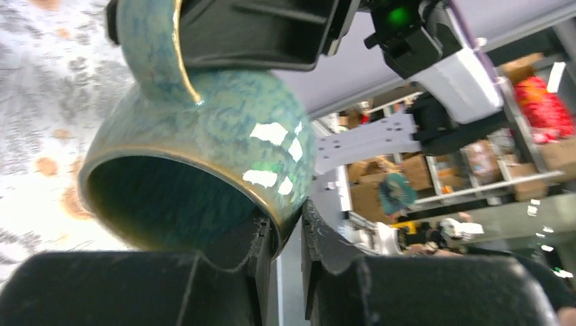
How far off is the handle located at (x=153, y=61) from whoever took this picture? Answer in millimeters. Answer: 100 mm from the camera.
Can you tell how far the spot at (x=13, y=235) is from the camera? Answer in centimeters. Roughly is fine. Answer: 29 cm from the camera.
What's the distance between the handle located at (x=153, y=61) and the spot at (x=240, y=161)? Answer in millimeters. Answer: It's about 46 mm.
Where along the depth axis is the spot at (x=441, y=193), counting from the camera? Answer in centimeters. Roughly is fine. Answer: I'd estimate 356 cm.
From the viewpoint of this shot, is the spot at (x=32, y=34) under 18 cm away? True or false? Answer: False.
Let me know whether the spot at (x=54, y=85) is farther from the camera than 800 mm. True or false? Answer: False.
